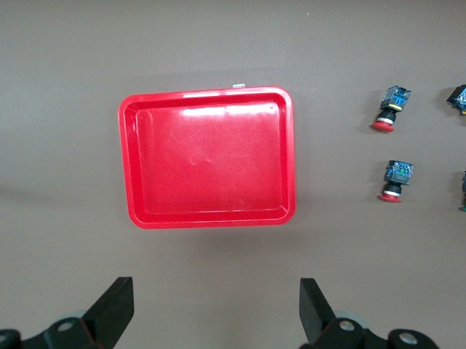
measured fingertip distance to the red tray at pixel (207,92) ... 42.7 cm
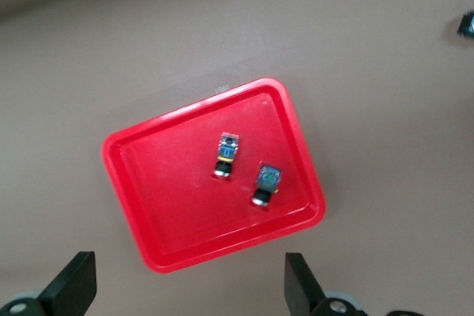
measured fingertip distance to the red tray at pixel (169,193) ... 41.8 cm
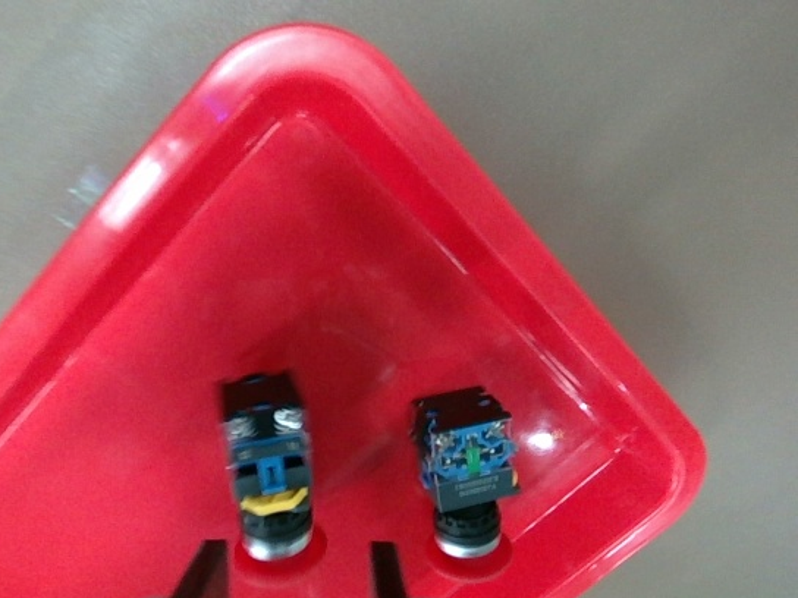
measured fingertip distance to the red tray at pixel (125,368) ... 10.5 cm
